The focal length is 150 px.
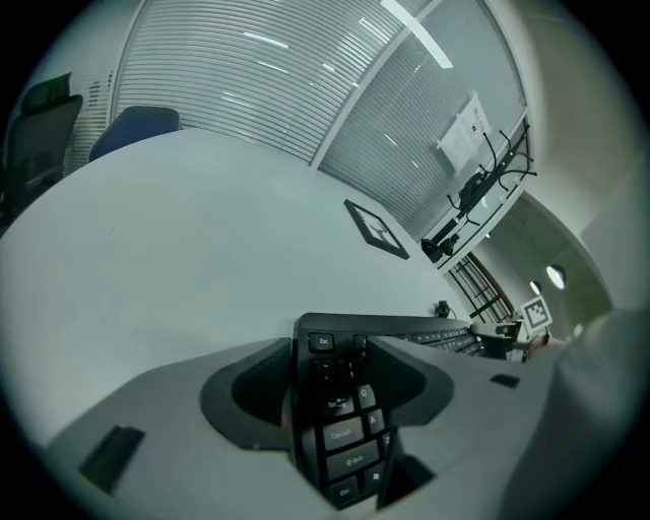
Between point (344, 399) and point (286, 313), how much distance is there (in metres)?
0.080

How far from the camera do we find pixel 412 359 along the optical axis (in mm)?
65

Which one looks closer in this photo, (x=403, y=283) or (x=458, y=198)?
(x=403, y=283)

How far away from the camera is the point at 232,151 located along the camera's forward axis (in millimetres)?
321

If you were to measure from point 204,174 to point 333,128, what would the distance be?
579mm

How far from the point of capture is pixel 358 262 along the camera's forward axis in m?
0.238

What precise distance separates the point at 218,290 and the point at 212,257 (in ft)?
0.116

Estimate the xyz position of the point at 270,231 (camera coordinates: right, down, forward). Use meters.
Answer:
(-0.071, -0.038, 0.183)

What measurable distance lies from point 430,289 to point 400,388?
0.342 meters

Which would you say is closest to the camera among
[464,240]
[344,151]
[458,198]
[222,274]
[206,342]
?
[206,342]

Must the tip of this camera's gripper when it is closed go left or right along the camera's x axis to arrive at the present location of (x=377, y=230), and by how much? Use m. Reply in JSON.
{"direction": "right", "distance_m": 0.128}

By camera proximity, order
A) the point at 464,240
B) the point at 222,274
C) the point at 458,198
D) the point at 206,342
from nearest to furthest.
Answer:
the point at 206,342, the point at 222,274, the point at 458,198, the point at 464,240

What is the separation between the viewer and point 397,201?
0.878 meters

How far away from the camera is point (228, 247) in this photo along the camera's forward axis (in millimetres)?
133

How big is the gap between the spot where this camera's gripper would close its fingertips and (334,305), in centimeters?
4.5

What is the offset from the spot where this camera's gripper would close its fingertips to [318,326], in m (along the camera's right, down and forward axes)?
(-0.015, -0.002, 0.003)

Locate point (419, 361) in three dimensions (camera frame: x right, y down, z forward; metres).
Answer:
(0.047, 0.051, 0.061)

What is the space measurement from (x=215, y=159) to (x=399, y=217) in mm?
1048

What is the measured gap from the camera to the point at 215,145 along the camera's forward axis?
0.305m

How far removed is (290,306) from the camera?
0.419 ft

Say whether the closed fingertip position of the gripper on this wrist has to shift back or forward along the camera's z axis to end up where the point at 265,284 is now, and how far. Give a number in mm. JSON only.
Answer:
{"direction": "forward", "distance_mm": 19}

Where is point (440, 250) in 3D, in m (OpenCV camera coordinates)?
(0.655, -0.062, 0.759)

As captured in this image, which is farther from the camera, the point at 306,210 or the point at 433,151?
the point at 433,151

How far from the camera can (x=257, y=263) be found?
14.0 cm

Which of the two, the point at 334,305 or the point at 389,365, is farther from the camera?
the point at 334,305

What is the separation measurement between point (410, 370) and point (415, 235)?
1.309 meters

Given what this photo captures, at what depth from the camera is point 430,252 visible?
0.795 metres
